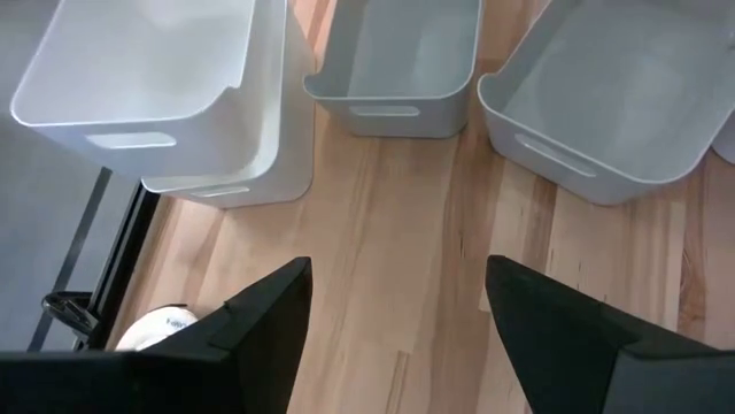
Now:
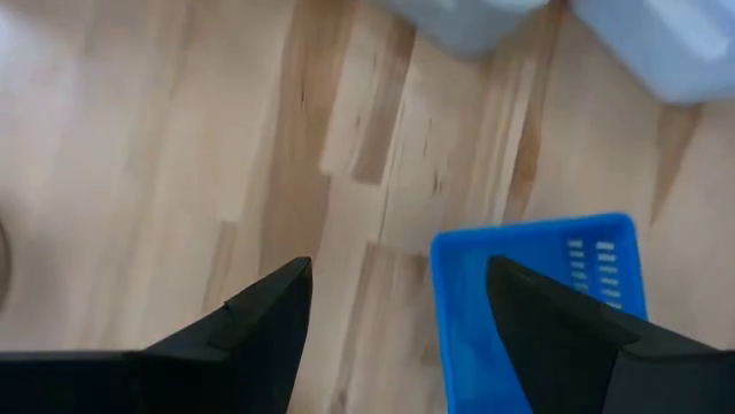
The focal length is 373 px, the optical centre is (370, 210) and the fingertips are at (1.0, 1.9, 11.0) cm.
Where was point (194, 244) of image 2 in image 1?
[375, 370]
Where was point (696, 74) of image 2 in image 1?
out of view
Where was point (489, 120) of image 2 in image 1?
[642, 258]
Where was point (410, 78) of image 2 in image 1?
[556, 225]
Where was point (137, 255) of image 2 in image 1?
[330, 378]
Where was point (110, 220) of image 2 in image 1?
[312, 348]
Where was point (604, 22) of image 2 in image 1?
out of view
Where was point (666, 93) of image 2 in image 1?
out of view
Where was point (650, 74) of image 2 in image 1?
out of view
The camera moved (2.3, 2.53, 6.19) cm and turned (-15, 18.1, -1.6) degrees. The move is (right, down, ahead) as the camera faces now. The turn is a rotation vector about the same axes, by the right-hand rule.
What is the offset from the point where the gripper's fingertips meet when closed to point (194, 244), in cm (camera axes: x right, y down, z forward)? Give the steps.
Match in image 1: (375, 370)
Lens distortion: small
With the camera's turn undone = (375, 370) rotated by (15, -18.1, 1.6) degrees = (254, 266)
Shift in x = 254 - 194 = 60 px
Pixels from centre = 254 - 370 = -116 px
Depth = (focal length × move right - pixels from centre × move ahead) / shift = (373 × 2.3 - (-116) × 6.19) / 60 = (857.9 - (-718.04)) / 60 = 1575.94 / 60 = 26.3 cm
Right of the camera = (x - centre x) × depth / focal length = (194 - 370) × 26.3 / 373 = -12.4 cm
Down from the camera = (y - centre y) × depth / focal length = (244 - 210) × 26.3 / 373 = 2.4 cm
From the fingertips = (right, down, depth) - fingertips = (-12.4, 2.4, 26.3) - (1.0, 1.9, 11.0) = (-13.4, 0.5, 15.3) cm
Between the fingers? no
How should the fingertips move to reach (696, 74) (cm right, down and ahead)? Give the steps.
Match in image 1: out of view, so can't triangulate
Estimated depth ≈ 22.4 cm
Right of the camera ≈ 19.9 cm
Down from the camera ≈ -8.3 cm
From the fingertips = (right, down, depth) - fingertips = (19.9, -8.3, 22.4) - (1.0, 1.9, 11.0) = (18.9, -10.2, 11.4) cm
Between the fingers? no
